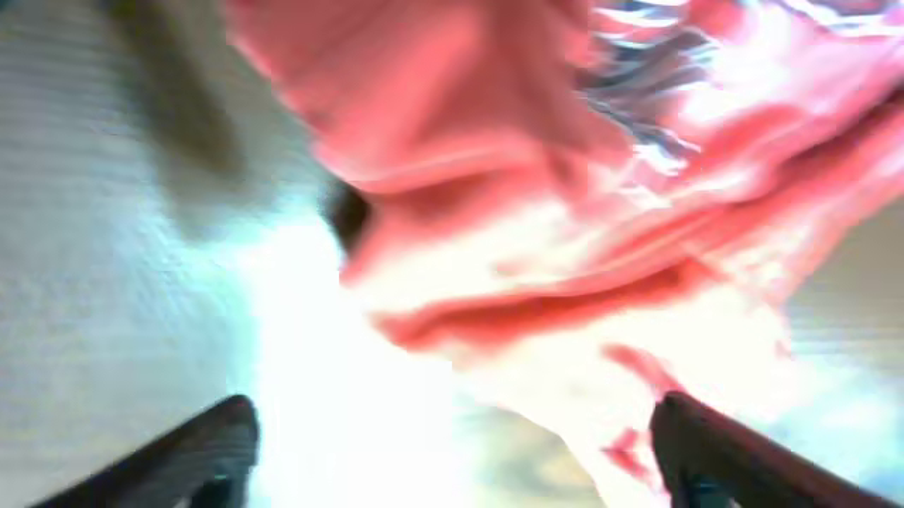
**The fabric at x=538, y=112 — left of the gripper or not? Yes or no?**
no

**how much further does the gripper need to advance to be level with the fabric
(Unit: millimetres) Reply in plain English.**
It's 55 mm.

**To aim at the fabric, must I shift up or down in what my camera sees? Reply in plain English.**
Shift up, then it points at the fabric.

